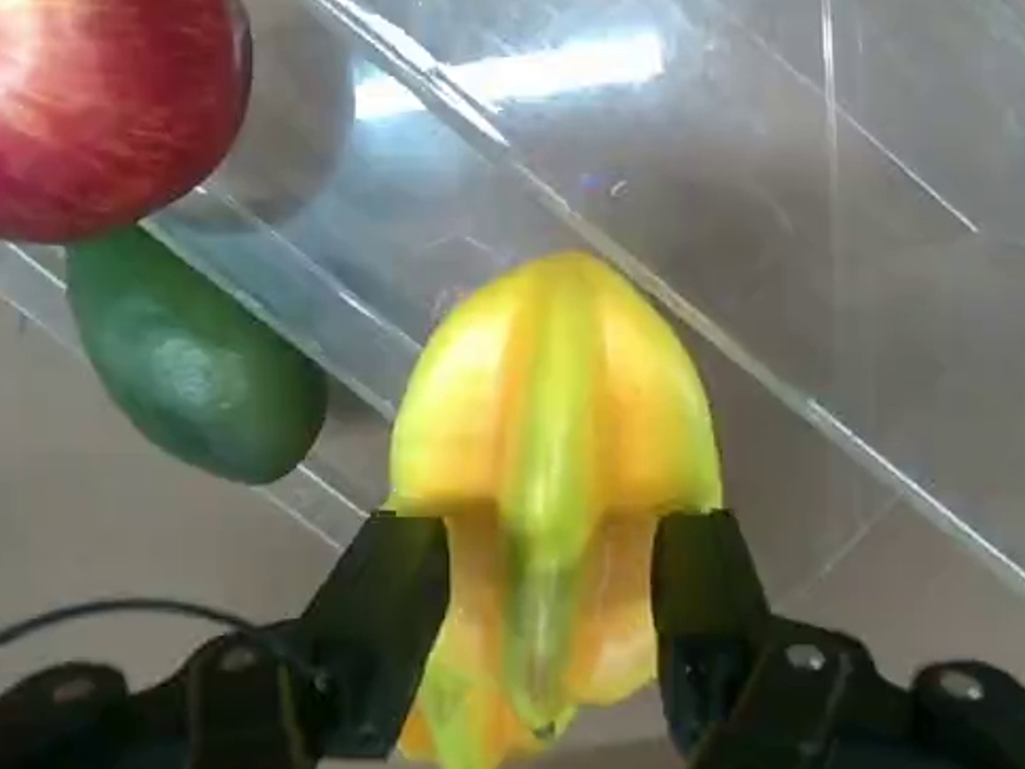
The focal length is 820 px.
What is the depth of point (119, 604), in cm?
33.5
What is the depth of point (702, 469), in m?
0.165
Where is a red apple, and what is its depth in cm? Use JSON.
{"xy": [73, 26], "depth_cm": 13.5}
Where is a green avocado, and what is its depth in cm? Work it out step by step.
Location: (193, 365)
Edge pixels: (68, 269), (302, 458)
Size in pixels = sqrt((302 - 68)^2 + (458 - 269)^2) = 301 px
True size ≈ 8.6 cm
Depth = focal length * true size / size in pixels = 820 * 8.6 / 301 = 23.4 cm
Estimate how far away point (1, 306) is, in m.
0.312
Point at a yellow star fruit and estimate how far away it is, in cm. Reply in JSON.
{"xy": [553, 431], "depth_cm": 14.8}
